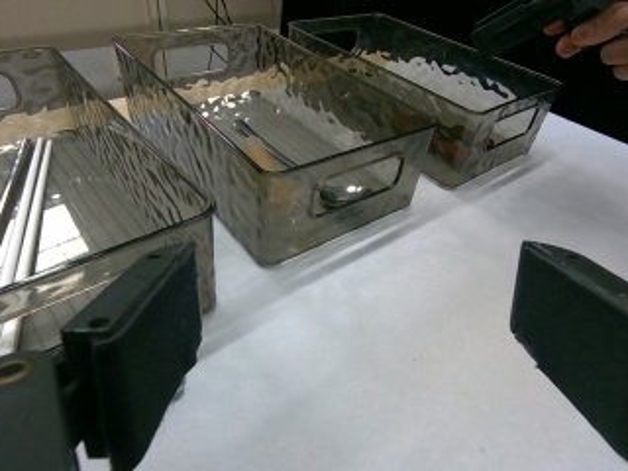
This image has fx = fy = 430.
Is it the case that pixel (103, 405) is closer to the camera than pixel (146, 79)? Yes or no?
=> Yes
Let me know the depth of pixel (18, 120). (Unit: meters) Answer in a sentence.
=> Pixel (18, 120) lies at roughly 0.367 metres from the camera.
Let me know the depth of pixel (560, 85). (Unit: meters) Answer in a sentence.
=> The distance between the lens and pixel (560, 85) is 0.410 metres.
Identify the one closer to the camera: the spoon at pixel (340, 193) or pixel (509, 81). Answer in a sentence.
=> Between the spoon at pixel (340, 193) and pixel (509, 81), the one closer to the camera is the spoon at pixel (340, 193).
